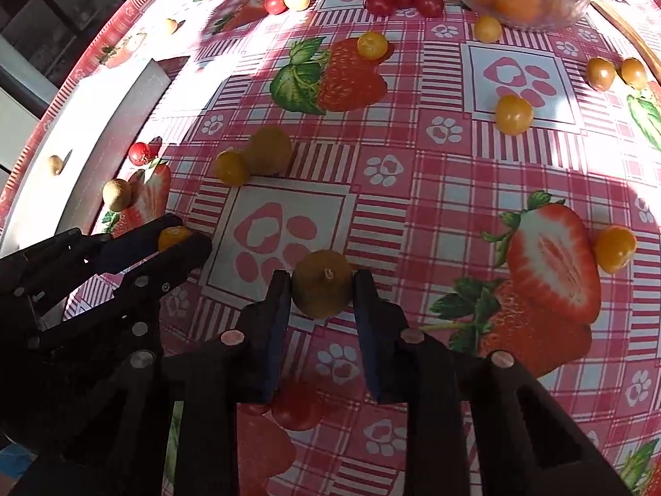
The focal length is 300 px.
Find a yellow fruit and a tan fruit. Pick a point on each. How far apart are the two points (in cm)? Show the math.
Yellow fruit: at (229, 168), depth: about 16.0 cm
Tan fruit: at (323, 272), depth: about 11.3 cm
Offset in the image plane: about 6.8 cm
Depth offset = 16.0 - 11.3 = 4.7 cm
Straight-line distance = sqrt(offset in the image plane^2 + depth offset^2) = sqrt(6.8^2 + 4.7^2) = 8.3 cm
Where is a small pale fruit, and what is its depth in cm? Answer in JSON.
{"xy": [117, 192], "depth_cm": 18.7}
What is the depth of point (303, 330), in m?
0.128
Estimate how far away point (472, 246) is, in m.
0.120
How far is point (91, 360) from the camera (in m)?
0.079
